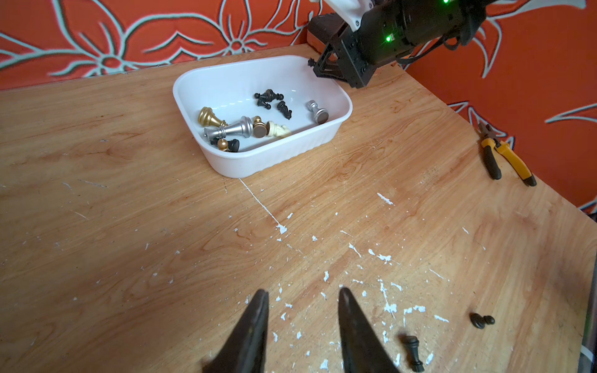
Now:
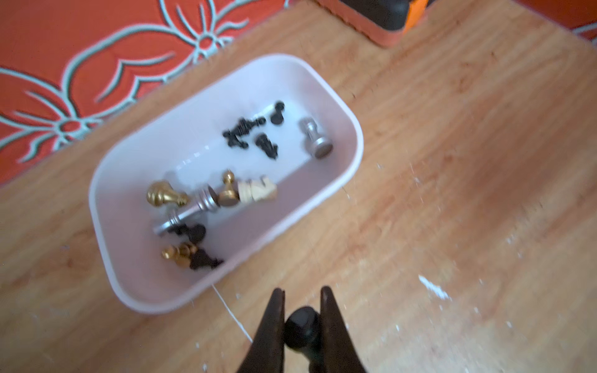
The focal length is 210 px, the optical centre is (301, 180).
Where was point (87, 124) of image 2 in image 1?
[124, 66]
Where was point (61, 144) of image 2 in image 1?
[93, 73]
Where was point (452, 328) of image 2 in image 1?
[395, 219]
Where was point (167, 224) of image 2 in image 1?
[216, 132]
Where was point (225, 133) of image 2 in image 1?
[256, 95]
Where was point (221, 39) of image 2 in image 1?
[246, 48]
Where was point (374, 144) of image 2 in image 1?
[350, 125]
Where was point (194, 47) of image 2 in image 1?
[228, 45]
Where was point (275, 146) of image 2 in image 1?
[290, 111]
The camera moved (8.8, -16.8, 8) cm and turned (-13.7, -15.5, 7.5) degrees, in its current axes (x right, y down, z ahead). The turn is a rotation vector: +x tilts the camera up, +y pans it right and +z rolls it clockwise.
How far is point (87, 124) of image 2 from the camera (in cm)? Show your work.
Same point in image 1: (124, 66)
Lens distortion: small, but non-square pixels can throw off triangulation
Depth ≈ 32.0 cm
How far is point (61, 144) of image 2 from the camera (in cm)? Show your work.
Same point in image 1: (93, 73)
Lens distortion: small, but non-square pixels can throw off triangulation
Depth ≈ 31.7 cm
